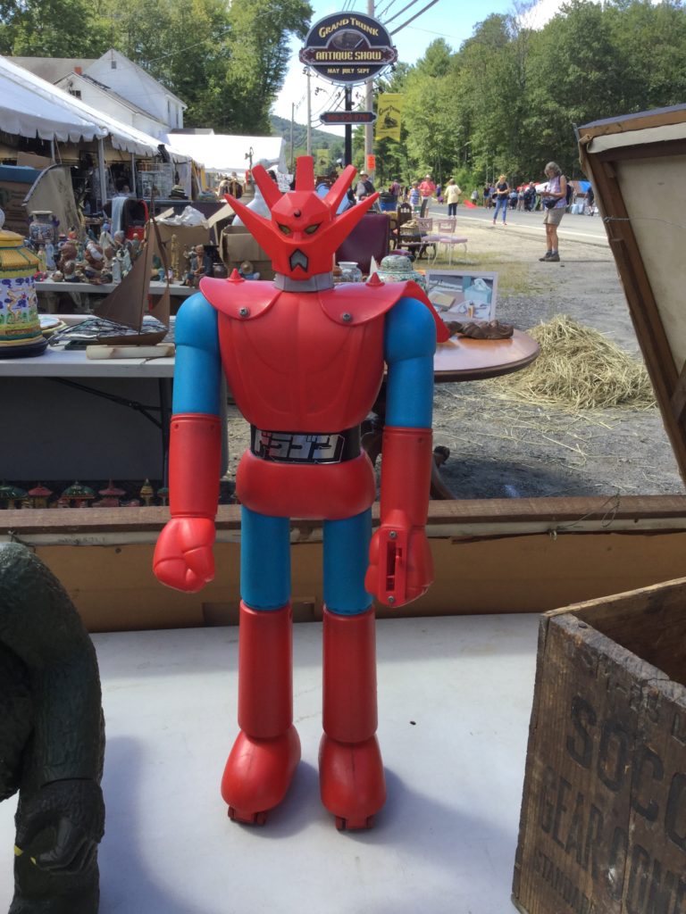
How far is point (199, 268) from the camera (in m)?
5.74
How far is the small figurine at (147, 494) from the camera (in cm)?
319.9
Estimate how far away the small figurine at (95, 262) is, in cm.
518.0
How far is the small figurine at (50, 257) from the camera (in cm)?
546.7
